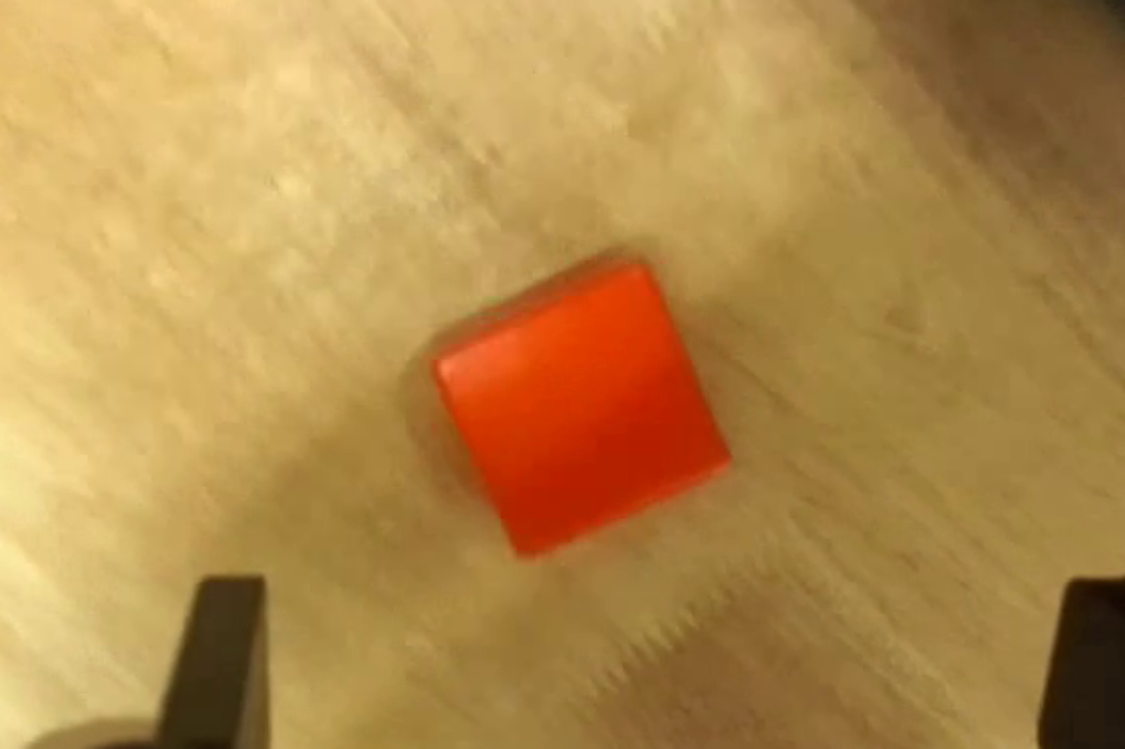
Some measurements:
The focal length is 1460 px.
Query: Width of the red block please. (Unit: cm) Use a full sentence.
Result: The red block measures 3.6 centimeters across.
